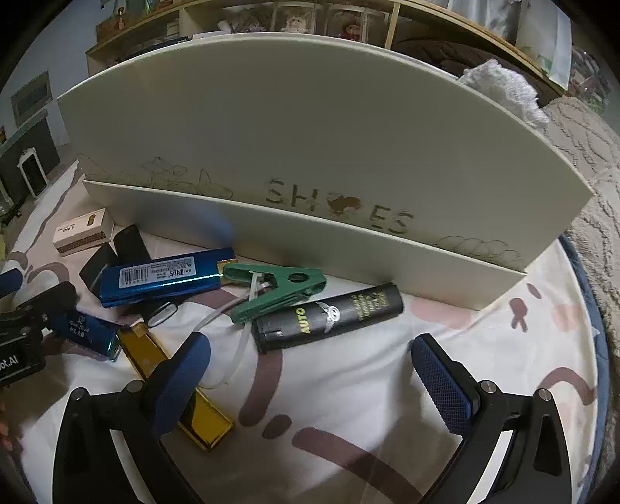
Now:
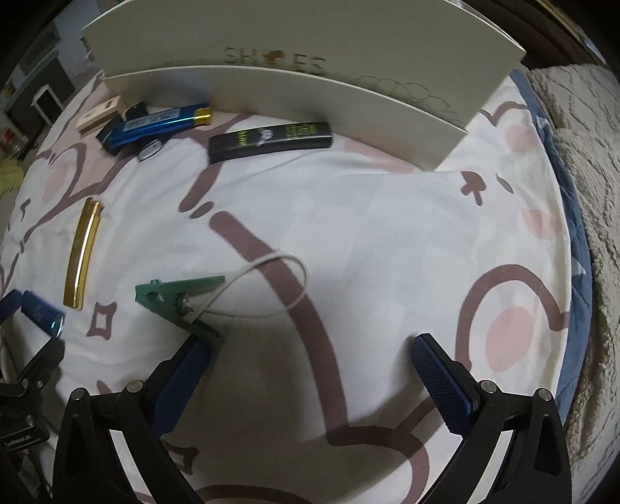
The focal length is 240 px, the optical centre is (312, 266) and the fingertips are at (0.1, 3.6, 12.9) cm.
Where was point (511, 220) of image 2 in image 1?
[546, 329]
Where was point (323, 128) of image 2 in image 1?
[393, 294]
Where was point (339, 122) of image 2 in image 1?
[408, 282]
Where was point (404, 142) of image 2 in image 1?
[468, 297]
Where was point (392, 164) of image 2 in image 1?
[457, 320]
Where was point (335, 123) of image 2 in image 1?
[403, 283]
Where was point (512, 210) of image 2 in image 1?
[546, 319]
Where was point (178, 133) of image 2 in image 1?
[198, 295]
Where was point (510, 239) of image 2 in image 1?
[547, 347]
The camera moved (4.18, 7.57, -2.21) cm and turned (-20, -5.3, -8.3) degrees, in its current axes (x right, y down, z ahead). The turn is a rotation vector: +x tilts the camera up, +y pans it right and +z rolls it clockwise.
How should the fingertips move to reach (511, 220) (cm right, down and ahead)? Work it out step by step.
In image 1: (546, 329)
Lens distortion: too large to triangulate
Depth by eye: about 14.4 cm
Right of the camera: about 16.5 cm
Down from the camera: about -3.8 cm
From the fingertips = (right, down, depth) - fingertips = (16.5, -3.8, 14.4) - (0.1, 3.6, 12.9) = (16.4, -7.4, 1.5) cm
Between the fingers? no
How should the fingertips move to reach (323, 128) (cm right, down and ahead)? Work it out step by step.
In image 1: (393, 294)
Lens distortion: too large to triangulate
Depth by eye: about 13.6 cm
Right of the camera: about 0.7 cm
Down from the camera: about -8.9 cm
From the fingertips = (right, down, depth) - fingertips = (0.7, -8.9, 13.6) - (0.1, 3.6, 12.9) = (0.6, -12.5, 0.7) cm
Between the fingers? no
